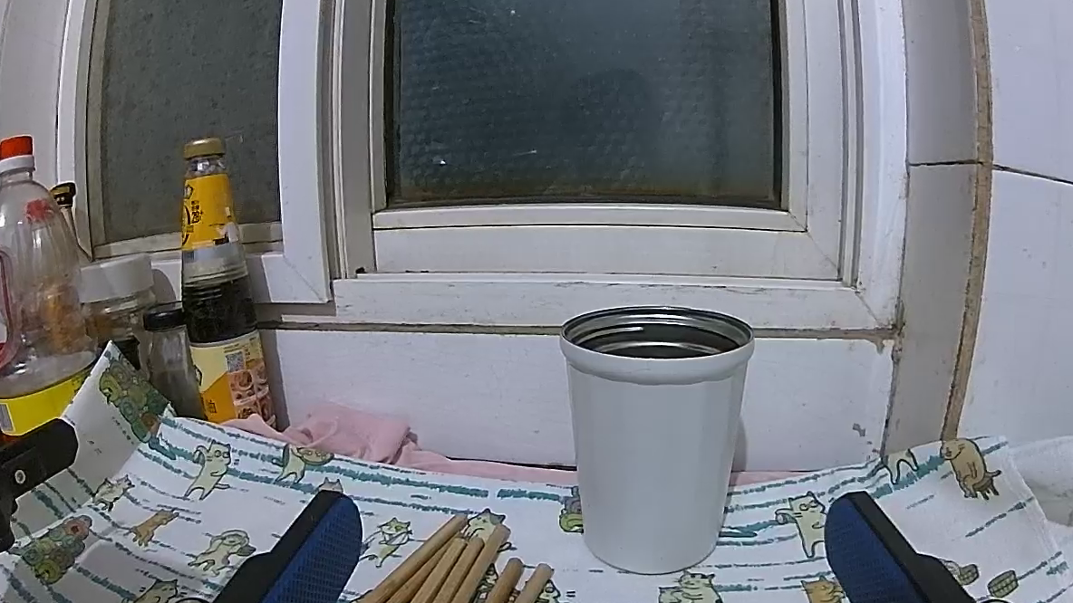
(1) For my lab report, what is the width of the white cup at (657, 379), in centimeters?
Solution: Looks like 7.4 centimeters.
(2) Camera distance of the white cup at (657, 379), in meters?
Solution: Approximately 0.222 meters.
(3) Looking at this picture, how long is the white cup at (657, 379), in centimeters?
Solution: It measures roughly 14.0 centimeters.
